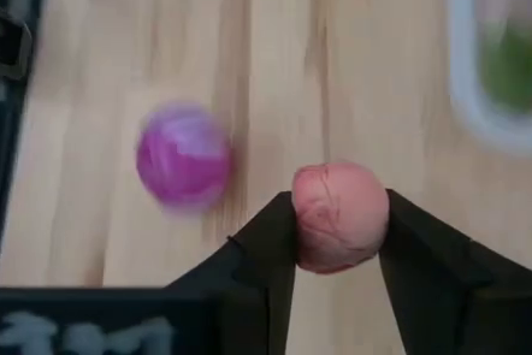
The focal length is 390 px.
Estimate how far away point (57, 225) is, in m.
0.253
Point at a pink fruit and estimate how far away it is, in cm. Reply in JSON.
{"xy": [338, 217], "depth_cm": 8.9}
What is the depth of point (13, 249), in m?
0.260
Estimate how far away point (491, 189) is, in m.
0.175
